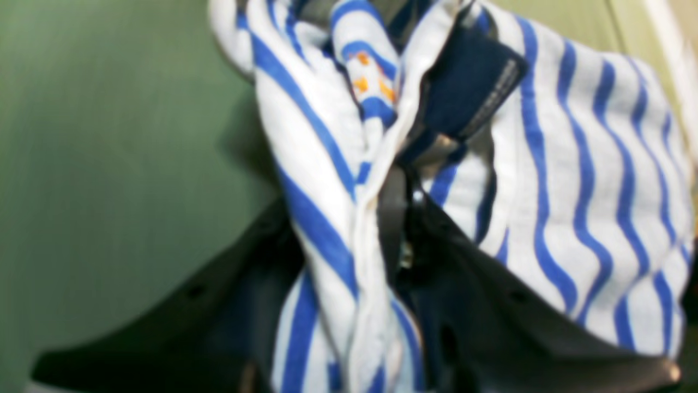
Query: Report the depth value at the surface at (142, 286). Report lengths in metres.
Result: 0.082 m
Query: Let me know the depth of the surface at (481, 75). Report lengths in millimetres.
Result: 108 mm
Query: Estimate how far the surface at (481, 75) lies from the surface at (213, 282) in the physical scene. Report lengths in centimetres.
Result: 10.9 cm
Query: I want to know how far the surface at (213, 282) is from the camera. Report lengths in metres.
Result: 0.065 m
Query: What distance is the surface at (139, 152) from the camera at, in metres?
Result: 0.086 m
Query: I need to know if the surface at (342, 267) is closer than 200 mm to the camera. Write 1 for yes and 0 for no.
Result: 1
